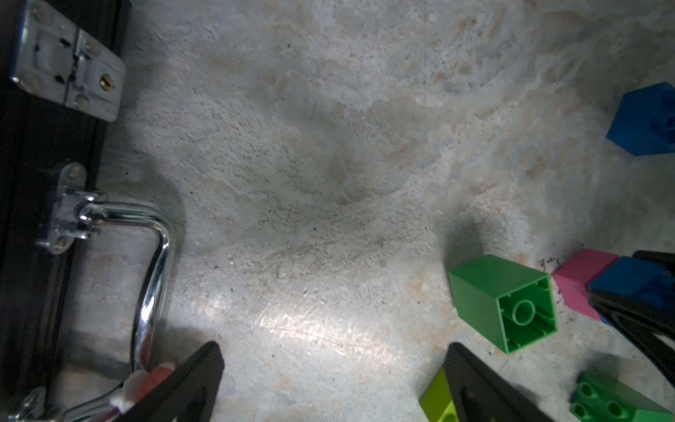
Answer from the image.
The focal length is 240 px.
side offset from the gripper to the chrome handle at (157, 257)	9.0 cm left.
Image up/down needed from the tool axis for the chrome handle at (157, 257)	Up.
